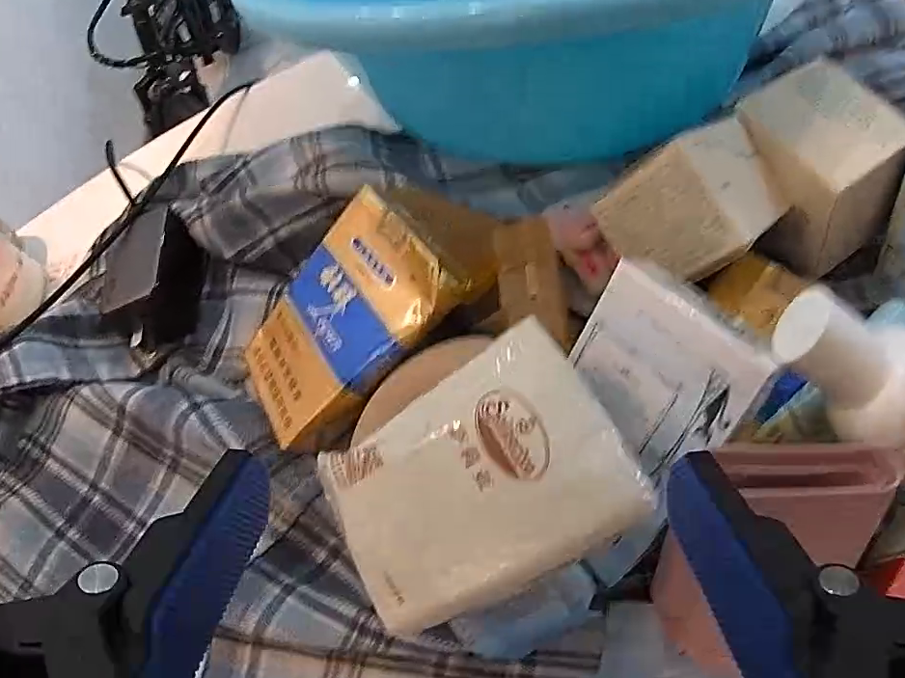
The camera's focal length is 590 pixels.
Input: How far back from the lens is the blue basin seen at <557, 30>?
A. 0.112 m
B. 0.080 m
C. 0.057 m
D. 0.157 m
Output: D.
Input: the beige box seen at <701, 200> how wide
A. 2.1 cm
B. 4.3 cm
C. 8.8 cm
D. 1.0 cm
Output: B.
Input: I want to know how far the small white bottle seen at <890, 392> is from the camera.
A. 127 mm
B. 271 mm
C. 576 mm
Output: A.
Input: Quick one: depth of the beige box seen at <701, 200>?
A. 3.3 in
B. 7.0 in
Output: B.
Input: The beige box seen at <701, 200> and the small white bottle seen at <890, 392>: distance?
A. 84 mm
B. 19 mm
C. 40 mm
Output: A.
